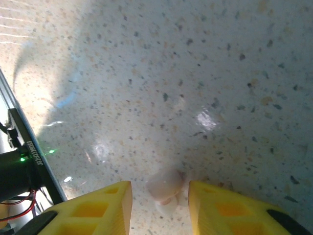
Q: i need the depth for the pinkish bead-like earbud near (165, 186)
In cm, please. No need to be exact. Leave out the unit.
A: 10
